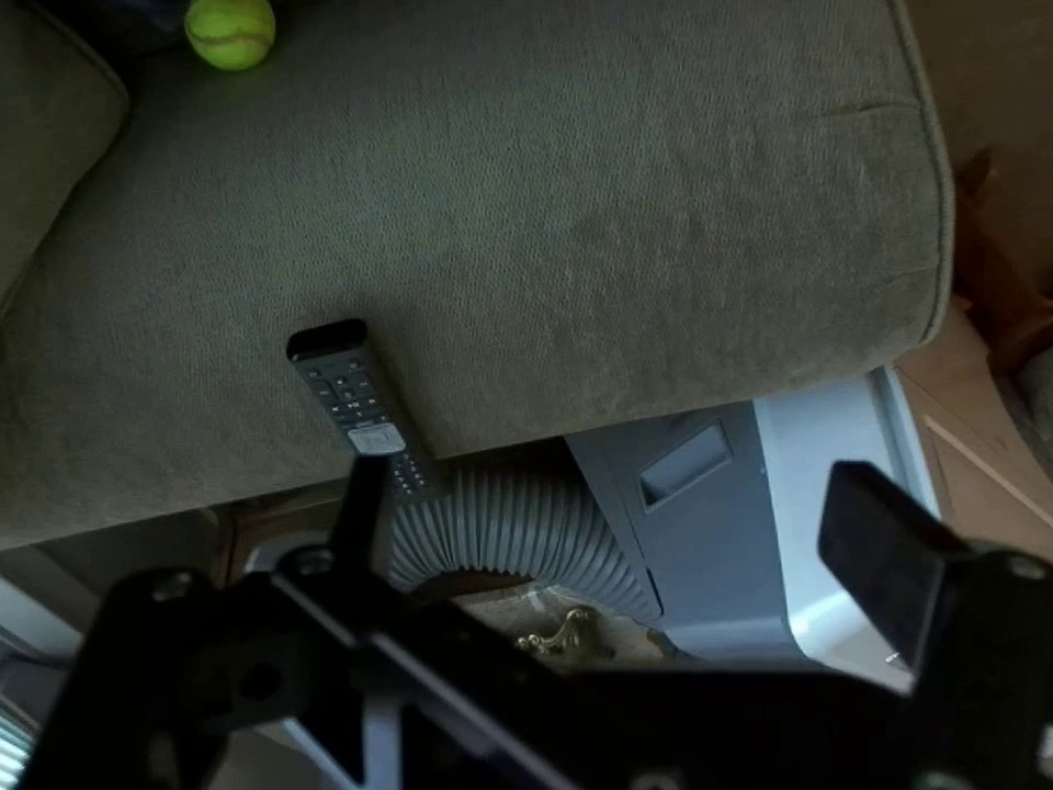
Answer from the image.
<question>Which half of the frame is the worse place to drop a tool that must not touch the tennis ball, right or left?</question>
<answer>Left.</answer>
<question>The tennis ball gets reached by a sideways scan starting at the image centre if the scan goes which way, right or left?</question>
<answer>Left.</answer>
